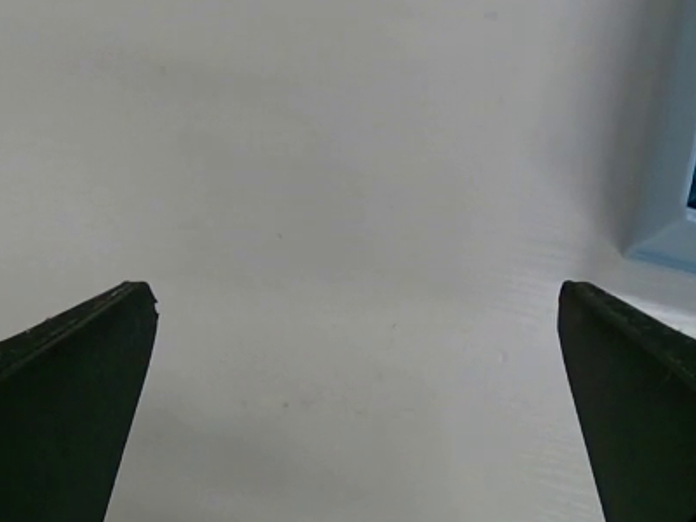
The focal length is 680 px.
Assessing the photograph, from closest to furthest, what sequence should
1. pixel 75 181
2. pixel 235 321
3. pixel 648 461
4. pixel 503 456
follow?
1. pixel 648 461
2. pixel 503 456
3. pixel 235 321
4. pixel 75 181

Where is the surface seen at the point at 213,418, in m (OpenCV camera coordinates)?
(-0.056, 0.065, 0.289)

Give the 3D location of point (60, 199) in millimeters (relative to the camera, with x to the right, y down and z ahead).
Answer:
(-131, -28, 315)

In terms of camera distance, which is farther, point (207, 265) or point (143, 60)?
point (143, 60)

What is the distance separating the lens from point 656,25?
0.29m

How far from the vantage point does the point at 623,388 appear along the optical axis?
0.11m

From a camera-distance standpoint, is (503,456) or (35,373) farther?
(503,456)

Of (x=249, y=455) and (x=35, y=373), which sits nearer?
(x=35, y=373)

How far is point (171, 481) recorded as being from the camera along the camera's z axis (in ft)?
0.94

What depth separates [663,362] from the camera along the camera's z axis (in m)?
0.09

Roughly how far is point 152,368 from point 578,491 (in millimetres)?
181

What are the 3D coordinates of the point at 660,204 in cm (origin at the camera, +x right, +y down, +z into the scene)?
(11.2, -2.0, 23.8)

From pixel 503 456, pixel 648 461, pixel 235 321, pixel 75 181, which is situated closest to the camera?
pixel 648 461

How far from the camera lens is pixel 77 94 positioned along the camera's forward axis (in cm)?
32.3

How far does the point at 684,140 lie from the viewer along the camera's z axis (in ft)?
0.74

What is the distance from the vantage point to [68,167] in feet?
1.04

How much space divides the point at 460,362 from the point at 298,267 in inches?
3.11

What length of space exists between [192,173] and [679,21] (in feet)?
0.75

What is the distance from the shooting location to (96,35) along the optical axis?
326mm

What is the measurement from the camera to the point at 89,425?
123 mm

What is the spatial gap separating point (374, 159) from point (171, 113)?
98mm

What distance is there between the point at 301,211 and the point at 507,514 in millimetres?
149

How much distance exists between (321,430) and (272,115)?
5.48 inches
